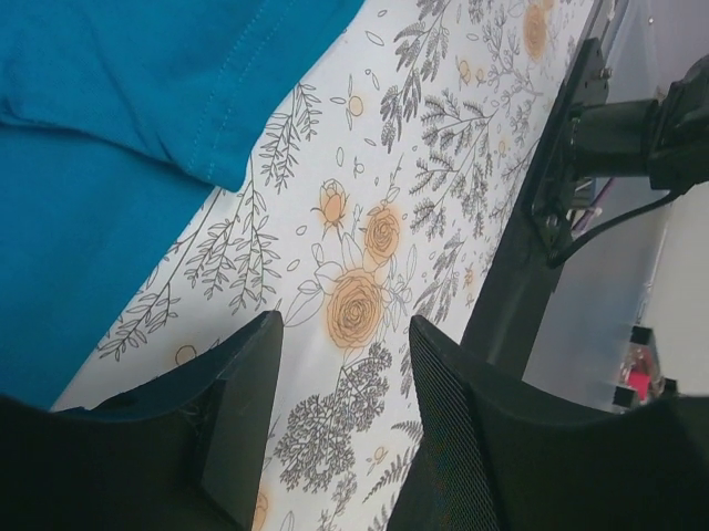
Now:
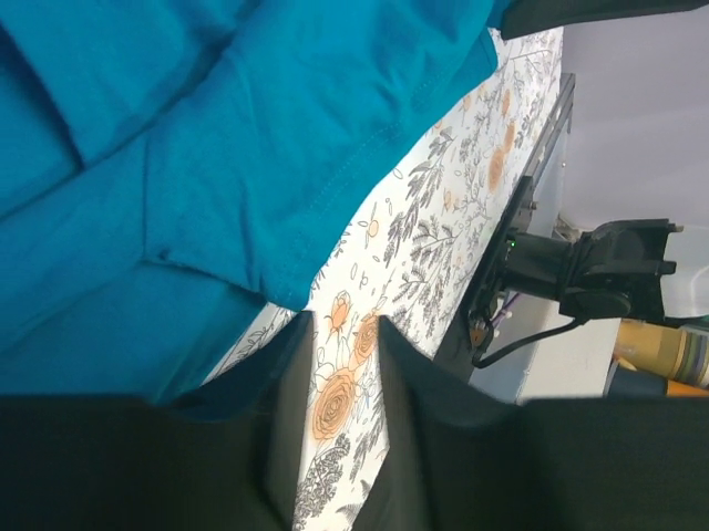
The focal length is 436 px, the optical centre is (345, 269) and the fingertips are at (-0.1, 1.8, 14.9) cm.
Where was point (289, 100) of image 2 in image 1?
out of view
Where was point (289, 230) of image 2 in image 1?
[195, 91]
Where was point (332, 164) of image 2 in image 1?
[234, 8]
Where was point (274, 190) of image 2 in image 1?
[149, 39]
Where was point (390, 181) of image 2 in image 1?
[365, 48]
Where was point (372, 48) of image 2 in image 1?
out of view
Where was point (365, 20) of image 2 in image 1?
out of view
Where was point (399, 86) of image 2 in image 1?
out of view
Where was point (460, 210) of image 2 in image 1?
[488, 84]
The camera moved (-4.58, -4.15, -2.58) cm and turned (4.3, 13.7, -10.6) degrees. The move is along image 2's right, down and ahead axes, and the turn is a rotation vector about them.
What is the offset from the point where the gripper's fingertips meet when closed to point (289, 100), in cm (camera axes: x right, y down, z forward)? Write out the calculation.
In image 1: out of view, so can't triangulate
Depth: about 13.0 cm
Right of the camera = (x - centre x) * depth / focal length = (289 - 345) * 13.0 / 436 = -1.7 cm
Down from the camera = (y - centre y) * depth / focal length = (100 - 269) * 13.0 / 436 = -5.0 cm
Offset = (right, down, depth) - fingertips = (-1.7, -5.0, 13.0) - (-0.1, 1.8, 14.9) = (-1.6, -6.8, -1.9) cm
Between the fingers? no
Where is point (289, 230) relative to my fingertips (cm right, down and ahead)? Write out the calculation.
In image 1: (195, 91)
Lens distortion: small
With the camera's turn undone = (195, 91) rotated by (-4.3, -13.7, 10.6) degrees = (110, 75)
Parallax in x = 110 - 289 = -179 px
Pixels from centre = 110 - 345 = -235 px
Depth = (focal length * move right - pixels from centre * move ahead) / parallax = (436 * (-4.58) - (-235) * (-2.58)) / (-179) = (-1996.88 - 606.3) / (-179) = -2603.18 / (-179) = 14.5 cm
Right of the camera = (x - centre x) * depth / focal length = (289 - 345) * 14.5 / 436 = -1.9 cm
Down from the camera = (y - centre y) * depth / focal length = (230 - 269) * 14.5 / 436 = -1.3 cm
Offset = (right, down, depth) - fingertips = (-1.9, -1.3, 14.5) - (-0.1, 1.8, 14.9) = (-1.8, -3.1, -0.4) cm
Between the fingers? no
